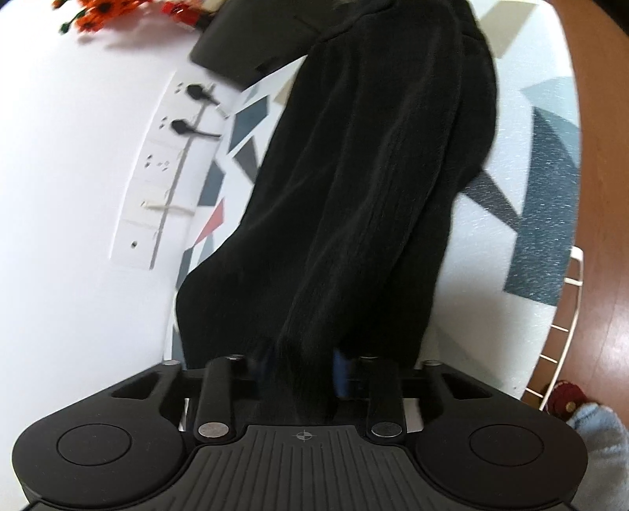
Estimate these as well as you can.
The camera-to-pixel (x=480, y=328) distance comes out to 141mm.
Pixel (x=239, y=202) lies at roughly 412mm from the camera.
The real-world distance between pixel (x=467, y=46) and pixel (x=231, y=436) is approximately 234mm.
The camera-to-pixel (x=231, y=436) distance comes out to 55mm.
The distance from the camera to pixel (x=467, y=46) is 128mm.
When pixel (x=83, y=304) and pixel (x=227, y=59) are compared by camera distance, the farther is pixel (x=83, y=304).
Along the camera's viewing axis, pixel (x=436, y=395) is 69mm out.
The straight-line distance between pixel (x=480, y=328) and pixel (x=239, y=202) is 355mm.
